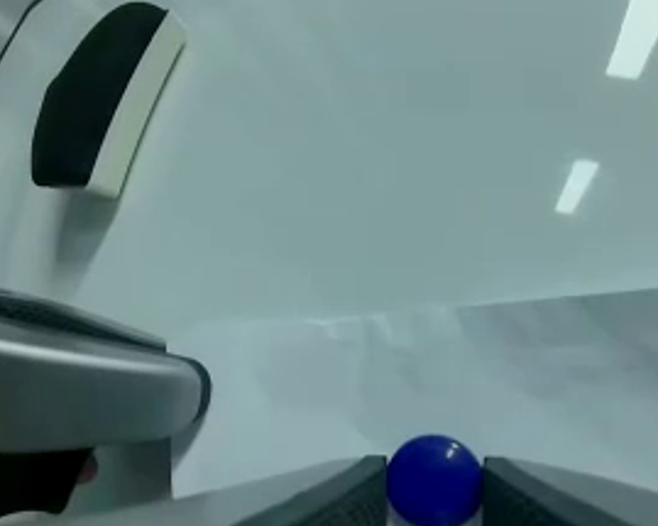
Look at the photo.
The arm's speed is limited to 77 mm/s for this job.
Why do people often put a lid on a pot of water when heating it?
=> A lid traps heat, so the water boils sooner.
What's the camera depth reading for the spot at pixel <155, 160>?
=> ~194 mm
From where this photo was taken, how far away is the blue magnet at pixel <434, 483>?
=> ~105 mm
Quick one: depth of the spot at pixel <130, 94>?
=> ~184 mm
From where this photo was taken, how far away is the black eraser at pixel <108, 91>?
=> ~177 mm
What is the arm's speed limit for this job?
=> The speed limit is 77 mm/s.
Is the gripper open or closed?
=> Closed around an object
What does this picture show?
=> A shiny white surface with a black-and-white eraser-like block on it, a silver-grey object at the left, and a round blue object between dark gripper jaws at the bottom.
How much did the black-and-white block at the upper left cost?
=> I can't tell its price from the photo.
